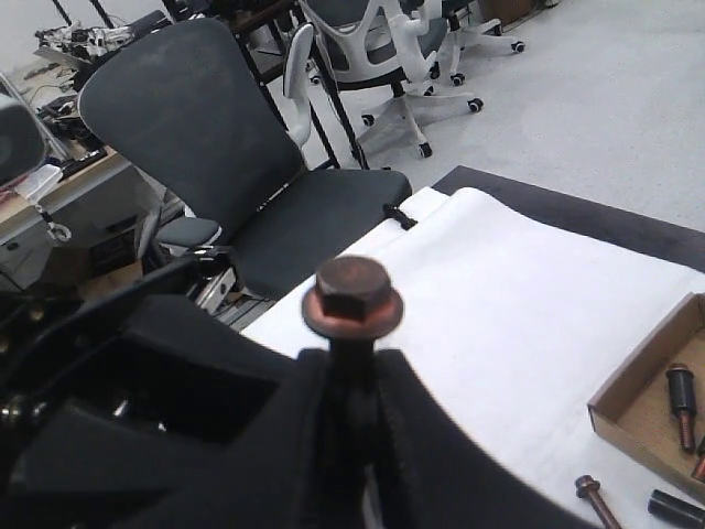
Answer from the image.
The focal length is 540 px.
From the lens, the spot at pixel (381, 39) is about 86.5 inches away.
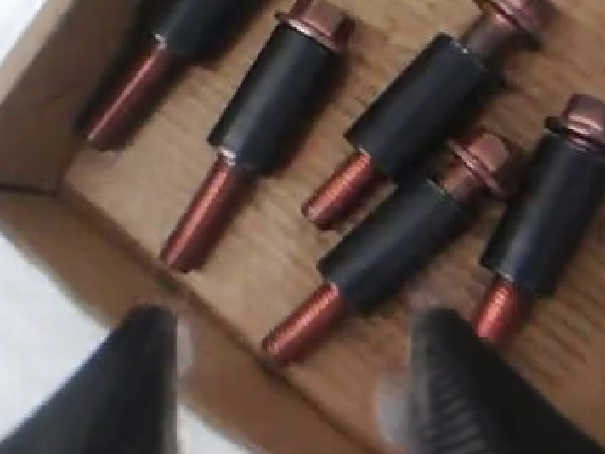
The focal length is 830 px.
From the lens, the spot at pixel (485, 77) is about 7.3 inches away.
